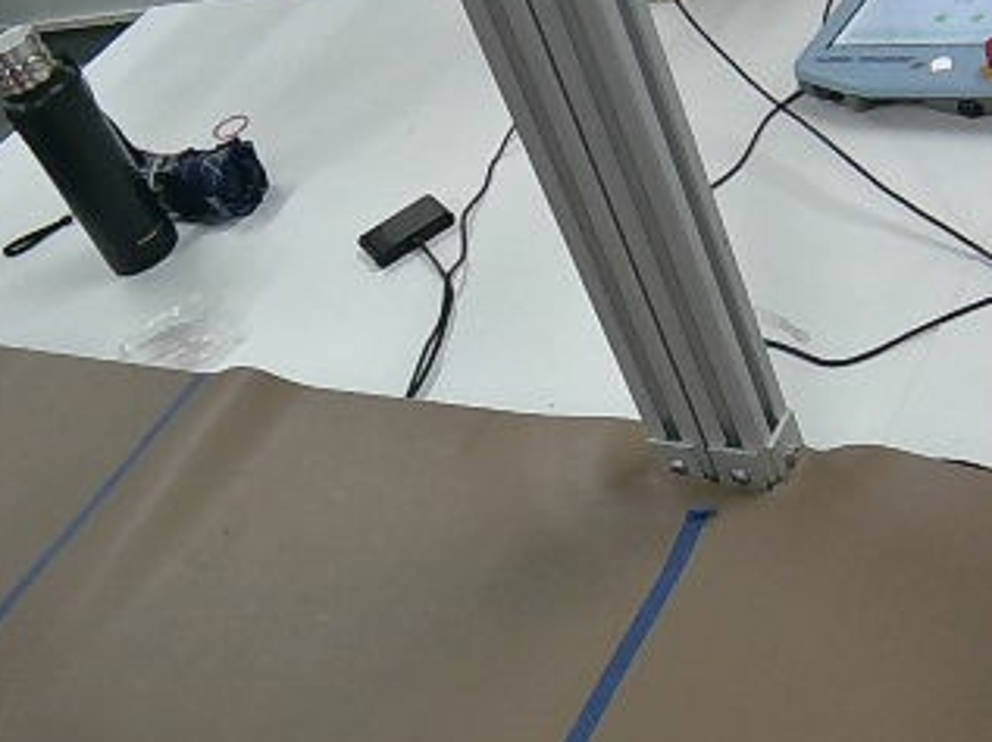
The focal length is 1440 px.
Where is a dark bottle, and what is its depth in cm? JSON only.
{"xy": [57, 117], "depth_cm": 121.8}
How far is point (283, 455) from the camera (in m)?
0.85
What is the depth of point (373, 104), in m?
1.38
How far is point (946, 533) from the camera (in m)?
0.62
